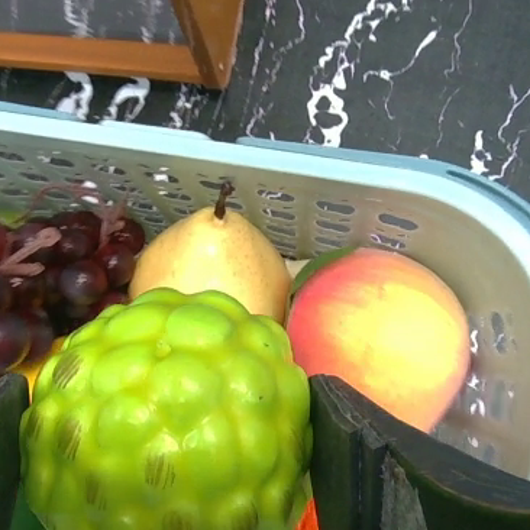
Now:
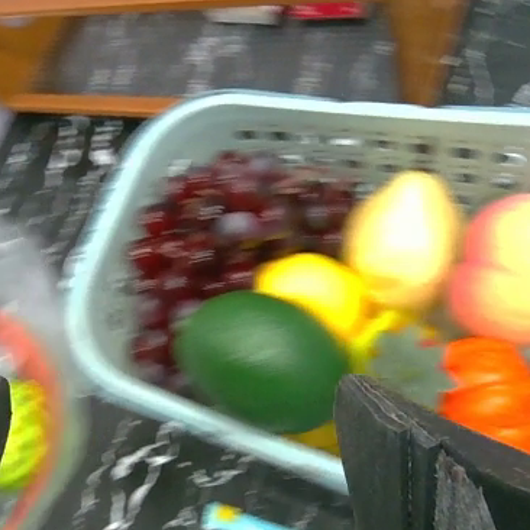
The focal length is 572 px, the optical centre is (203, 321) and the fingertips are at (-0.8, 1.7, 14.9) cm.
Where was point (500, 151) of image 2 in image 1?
[321, 198]
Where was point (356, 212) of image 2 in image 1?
[145, 257]
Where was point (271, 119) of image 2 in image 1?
out of view
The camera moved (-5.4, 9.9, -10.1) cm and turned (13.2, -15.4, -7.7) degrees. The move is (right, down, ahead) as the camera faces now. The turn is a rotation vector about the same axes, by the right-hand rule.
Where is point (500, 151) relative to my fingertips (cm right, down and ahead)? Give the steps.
Match in image 1: (321, 198)
Lens distortion: small
Corrected for the turn = (321, 198) rotated by (-13.2, 15.4, 7.7) degrees = (499, 356)
Disparity in y = 356 - 151 = 205 px
Pixels from centre = 356 - 321 = 35 px
Depth = (focal length * move down - pixels from centre * move ahead) / disparity = (572 * 9.9 - 35 * (-10.1)) / 205 = (5662.8 - (-353.5)) / 205 = 6016.3 / 205 = 29.3 cm
Right of the camera ~ 15.4 cm
Down from the camera ~ -8.8 cm
From the fingertips = (right, down, depth) - fingertips = (15.4, -8.8, 29.3) - (-0.8, 1.7, 14.9) = (16.2, -10.5, 14.4) cm
Between the fingers? no
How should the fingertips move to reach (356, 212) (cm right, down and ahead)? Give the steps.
Match in image 1: (145, 257)
Lens distortion: small
Corrected for the turn = (145, 257) rotated by (-13.2, 15.4, 7.7) degrees = (300, 393)
Disparity in y = 393 - 212 = 181 px
Pixels from centre = 393 - 321 = 72 px
Depth = (focal length * move down - pixels from centre * move ahead) / disparity = (572 * 9.9 - 72 * (-10.1)) / 181 = (5662.8 - (-727.2)) / 181 = 6390 / 181 = 35.3 cm
Right of the camera = (x - centre x) * depth / focal length = (356 - 203) * 35.3 / 572 = 9.4 cm
Down from the camera = (y - centre y) * depth / focal length = (212 - 321) * 35.3 / 572 = -6.7 cm
From the fingertips = (right, down, depth) - fingertips = (9.4, -6.7, 35.3) - (-0.8, 1.7, 14.9) = (10.2, -8.4, 20.4) cm
Between the fingers? no
